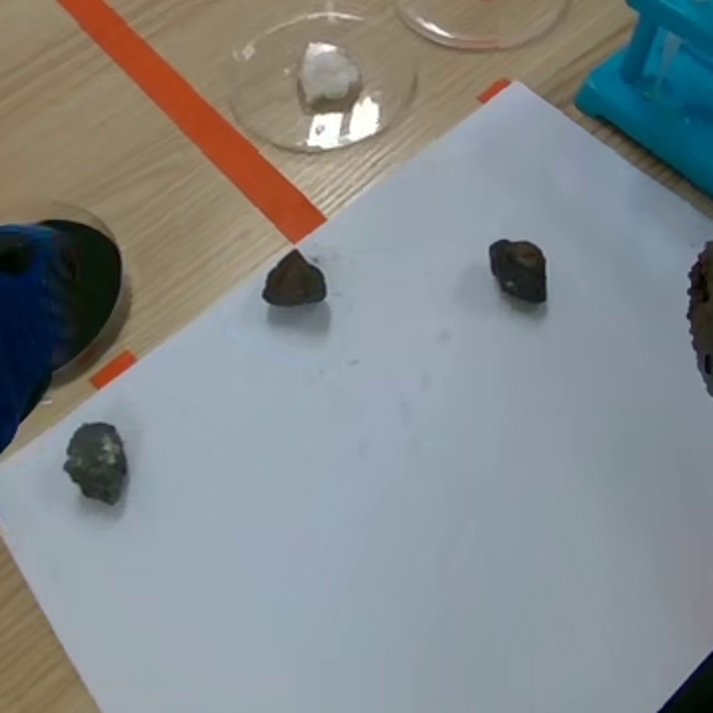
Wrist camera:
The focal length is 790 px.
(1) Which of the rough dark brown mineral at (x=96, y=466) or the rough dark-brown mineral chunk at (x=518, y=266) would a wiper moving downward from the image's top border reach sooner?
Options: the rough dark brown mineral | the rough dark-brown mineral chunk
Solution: the rough dark-brown mineral chunk
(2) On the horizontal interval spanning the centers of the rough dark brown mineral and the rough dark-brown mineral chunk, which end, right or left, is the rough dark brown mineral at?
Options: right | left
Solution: left
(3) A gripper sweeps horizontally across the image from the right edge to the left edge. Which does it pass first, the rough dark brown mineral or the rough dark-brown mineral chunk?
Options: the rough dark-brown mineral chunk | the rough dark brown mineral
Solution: the rough dark-brown mineral chunk
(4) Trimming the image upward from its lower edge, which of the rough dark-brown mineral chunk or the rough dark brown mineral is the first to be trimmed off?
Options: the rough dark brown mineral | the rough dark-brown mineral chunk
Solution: the rough dark brown mineral
